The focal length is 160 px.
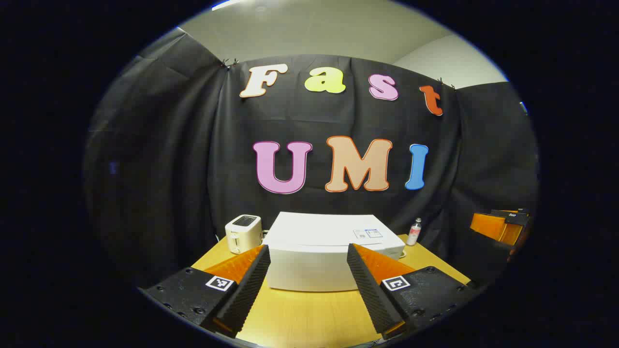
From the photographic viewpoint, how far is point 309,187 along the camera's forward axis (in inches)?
30.09

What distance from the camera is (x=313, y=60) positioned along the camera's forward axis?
0.754 metres

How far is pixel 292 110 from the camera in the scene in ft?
2.476

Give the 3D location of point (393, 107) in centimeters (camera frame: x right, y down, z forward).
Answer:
(48.4, -46.6, 72.1)

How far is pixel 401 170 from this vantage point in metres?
0.735

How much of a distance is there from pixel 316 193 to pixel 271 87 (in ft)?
2.459

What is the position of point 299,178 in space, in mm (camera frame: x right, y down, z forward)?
(-56, 7, 763)

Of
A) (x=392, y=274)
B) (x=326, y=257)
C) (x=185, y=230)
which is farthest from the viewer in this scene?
(x=185, y=230)

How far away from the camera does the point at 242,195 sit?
76.7 cm

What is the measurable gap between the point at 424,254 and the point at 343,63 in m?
1.333

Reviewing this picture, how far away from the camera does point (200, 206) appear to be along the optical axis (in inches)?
27.66

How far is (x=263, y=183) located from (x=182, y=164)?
457mm

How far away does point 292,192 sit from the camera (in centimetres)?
76.7

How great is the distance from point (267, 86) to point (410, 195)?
3.638ft

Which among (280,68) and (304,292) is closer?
(304,292)

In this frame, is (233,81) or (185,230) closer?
(185,230)

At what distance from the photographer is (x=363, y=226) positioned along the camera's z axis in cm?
45.7
